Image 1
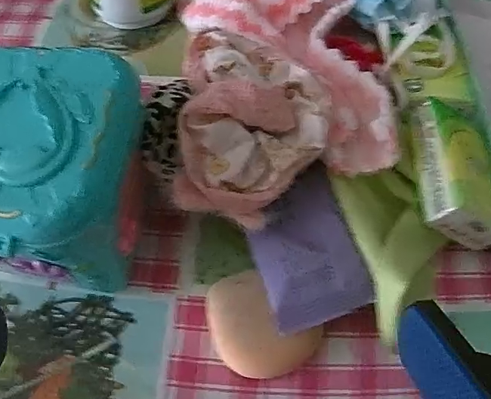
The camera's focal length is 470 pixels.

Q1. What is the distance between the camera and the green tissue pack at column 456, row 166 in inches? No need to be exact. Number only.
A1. 8

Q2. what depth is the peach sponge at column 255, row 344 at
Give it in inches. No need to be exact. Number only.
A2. 7

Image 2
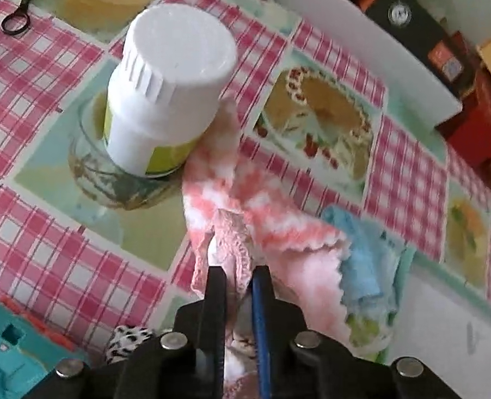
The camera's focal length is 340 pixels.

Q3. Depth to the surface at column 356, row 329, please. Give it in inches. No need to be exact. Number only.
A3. 8

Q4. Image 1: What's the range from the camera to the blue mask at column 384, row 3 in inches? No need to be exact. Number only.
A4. 9

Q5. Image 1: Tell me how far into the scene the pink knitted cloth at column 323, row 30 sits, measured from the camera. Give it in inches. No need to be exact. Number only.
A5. 9

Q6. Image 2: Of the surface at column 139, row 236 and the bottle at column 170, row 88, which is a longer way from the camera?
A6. surface at column 139, row 236

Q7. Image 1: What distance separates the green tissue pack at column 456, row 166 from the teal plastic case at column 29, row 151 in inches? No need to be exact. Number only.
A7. 7

